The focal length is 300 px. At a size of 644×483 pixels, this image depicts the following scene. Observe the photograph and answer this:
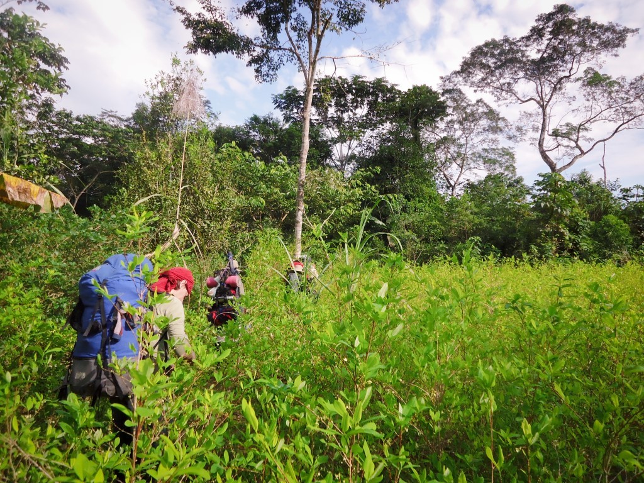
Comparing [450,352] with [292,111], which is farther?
[292,111]

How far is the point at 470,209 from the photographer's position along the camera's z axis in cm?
1135

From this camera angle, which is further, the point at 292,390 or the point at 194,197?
the point at 194,197

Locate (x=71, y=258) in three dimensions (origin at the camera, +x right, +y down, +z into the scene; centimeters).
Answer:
(-291, 19, 354)

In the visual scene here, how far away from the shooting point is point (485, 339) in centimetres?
162

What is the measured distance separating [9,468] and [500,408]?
1821mm

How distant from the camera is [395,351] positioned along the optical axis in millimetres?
1527

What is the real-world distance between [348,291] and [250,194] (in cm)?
860

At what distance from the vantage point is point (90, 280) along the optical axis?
1.52 meters

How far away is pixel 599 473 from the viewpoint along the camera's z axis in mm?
1190

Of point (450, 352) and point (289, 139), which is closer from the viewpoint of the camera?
point (450, 352)

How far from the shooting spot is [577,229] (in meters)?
9.31

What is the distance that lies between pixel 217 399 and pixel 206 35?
365 inches

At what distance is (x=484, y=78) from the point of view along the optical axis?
16.4 metres

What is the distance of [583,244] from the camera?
8.77 metres

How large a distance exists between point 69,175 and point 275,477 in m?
21.8

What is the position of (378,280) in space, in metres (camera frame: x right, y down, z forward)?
(0.38, 0.26, 2.02)

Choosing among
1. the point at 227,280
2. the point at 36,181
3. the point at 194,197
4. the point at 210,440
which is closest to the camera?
the point at 210,440

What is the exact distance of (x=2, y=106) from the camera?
4.28 m

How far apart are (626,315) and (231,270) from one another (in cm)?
363

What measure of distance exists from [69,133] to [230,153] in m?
14.0

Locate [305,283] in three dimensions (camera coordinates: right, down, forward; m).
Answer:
(-0.11, 0.29, 2.05)

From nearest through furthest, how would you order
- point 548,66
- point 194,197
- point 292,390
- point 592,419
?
1. point 292,390
2. point 592,419
3. point 194,197
4. point 548,66
